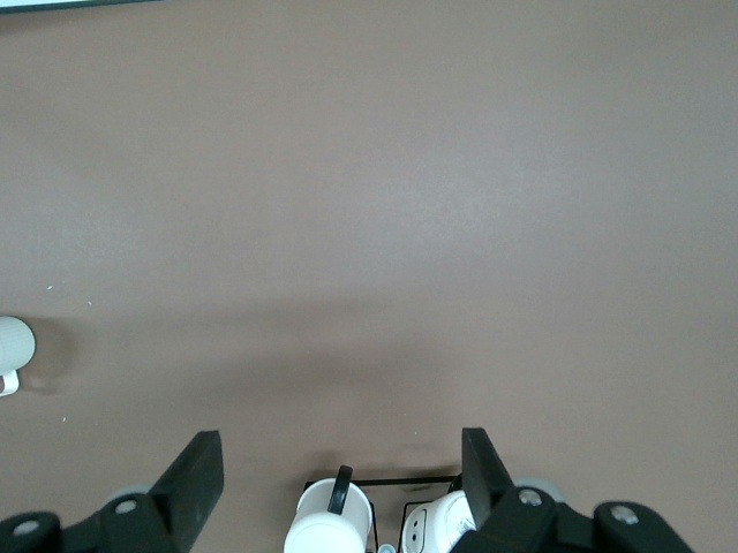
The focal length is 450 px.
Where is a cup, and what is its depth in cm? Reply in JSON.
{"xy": [331, 523], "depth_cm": 46.4}
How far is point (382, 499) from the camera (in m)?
0.617
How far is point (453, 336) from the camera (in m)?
0.596
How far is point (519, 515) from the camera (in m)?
0.100
